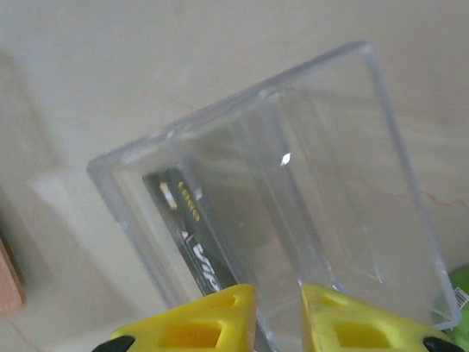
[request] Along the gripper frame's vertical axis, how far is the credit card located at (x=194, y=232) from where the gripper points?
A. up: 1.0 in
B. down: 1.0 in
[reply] B.
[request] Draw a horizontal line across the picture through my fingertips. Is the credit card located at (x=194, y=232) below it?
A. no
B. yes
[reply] A.
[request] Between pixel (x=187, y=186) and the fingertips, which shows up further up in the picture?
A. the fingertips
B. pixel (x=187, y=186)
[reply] B.
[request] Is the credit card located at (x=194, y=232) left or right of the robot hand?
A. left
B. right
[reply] A.
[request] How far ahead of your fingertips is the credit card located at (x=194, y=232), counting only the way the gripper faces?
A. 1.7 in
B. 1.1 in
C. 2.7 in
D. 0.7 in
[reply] C.
